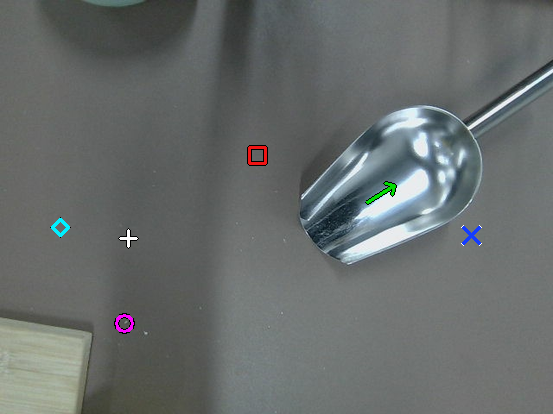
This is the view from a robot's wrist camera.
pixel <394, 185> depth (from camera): 32.8 cm
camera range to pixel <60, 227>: 34.0 cm
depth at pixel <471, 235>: 35.5 cm
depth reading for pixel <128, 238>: 34.3 cm
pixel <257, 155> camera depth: 34.6 cm
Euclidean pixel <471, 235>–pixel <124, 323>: 31.3 cm
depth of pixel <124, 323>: 34.4 cm
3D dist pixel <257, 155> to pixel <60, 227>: 17.9 cm
